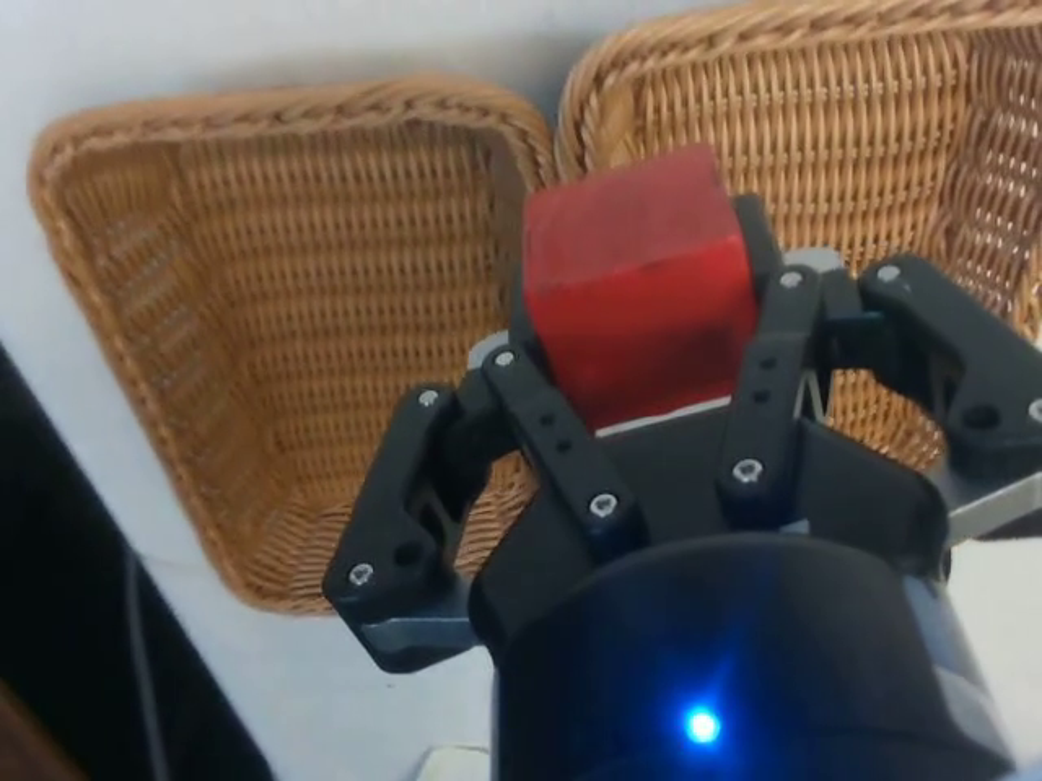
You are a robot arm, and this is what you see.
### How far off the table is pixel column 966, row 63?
Its height is 0.0 inches.

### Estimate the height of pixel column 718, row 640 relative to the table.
It's 12.4 inches up.

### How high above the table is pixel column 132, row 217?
Its height is 1.3 inches.

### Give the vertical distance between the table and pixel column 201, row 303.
It's 0.7 inches up.

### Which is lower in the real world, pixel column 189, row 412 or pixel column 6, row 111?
Pixel column 6, row 111 is lower.

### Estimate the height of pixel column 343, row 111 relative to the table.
It's 2.4 inches up.

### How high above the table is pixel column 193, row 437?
It's 1.9 inches up.

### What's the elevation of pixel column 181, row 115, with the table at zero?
It's 2.5 inches up.

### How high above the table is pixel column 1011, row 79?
Its height is 0.6 inches.

